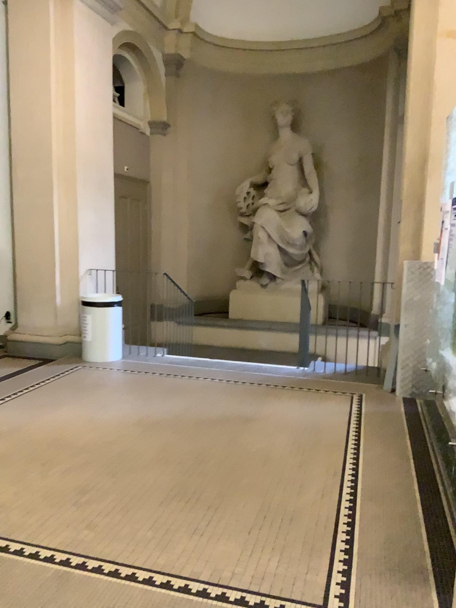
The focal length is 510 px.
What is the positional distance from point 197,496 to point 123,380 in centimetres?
231

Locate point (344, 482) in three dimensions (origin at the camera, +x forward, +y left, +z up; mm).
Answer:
(3004, -681, -1062)

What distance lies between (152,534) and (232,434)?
1.32 metres

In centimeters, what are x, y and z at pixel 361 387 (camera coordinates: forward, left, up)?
(495, -128, -83)

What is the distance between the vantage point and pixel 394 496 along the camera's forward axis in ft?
9.29

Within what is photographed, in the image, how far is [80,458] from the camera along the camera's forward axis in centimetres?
324

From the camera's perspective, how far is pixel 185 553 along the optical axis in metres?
2.30

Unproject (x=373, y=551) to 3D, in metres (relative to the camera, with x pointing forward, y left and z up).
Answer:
(2.36, -0.67, -1.15)

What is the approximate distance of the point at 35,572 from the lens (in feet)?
7.13

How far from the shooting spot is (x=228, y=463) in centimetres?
323

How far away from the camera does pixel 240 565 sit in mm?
2223

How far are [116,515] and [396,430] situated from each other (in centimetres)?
221

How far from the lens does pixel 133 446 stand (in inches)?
135

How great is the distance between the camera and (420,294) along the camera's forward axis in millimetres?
4621

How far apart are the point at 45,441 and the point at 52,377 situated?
4.70 feet

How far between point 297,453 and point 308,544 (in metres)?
1.01

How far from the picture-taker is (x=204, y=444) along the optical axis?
3512 millimetres

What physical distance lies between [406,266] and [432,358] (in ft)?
2.89
